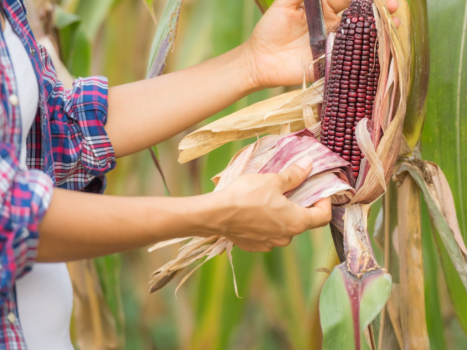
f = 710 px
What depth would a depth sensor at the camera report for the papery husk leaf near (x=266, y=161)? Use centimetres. approx. 67.7 centimetres
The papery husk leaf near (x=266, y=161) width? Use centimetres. approx. 8.1 centimetres
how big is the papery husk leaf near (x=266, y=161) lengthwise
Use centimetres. approx. 20.5 centimetres
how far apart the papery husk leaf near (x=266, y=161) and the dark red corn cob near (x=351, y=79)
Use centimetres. approx. 11.6 centimetres
